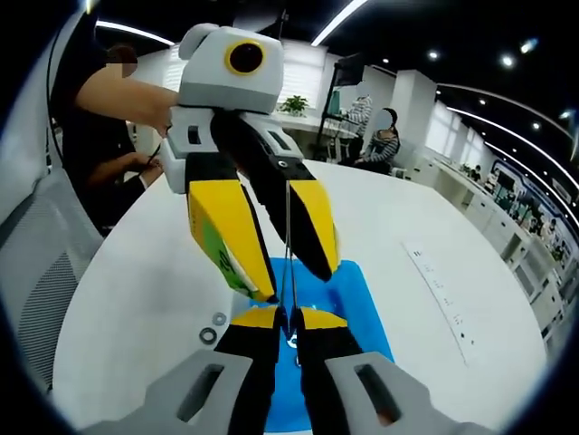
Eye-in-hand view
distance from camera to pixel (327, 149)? About 85.0in.
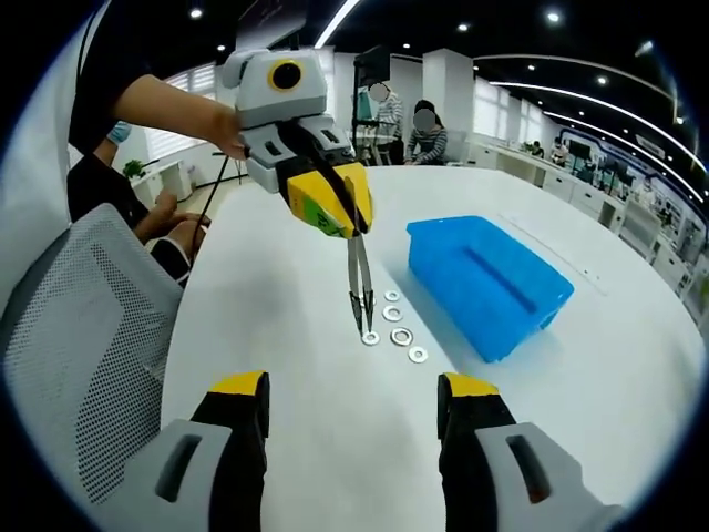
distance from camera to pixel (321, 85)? About 5.8in.
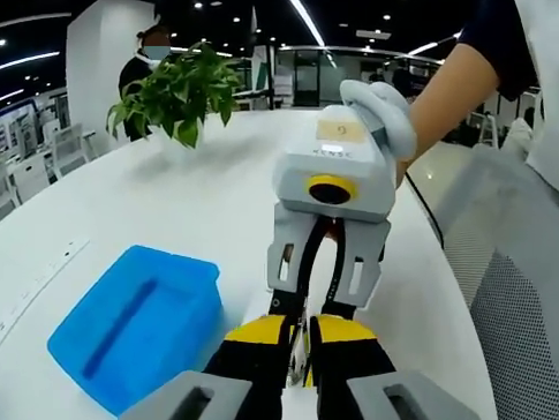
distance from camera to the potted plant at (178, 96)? About 18.6in.
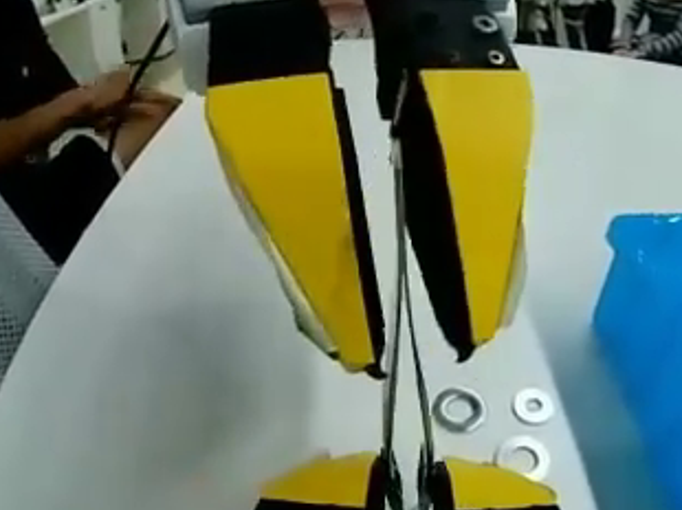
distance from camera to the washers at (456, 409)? About 6.2in.
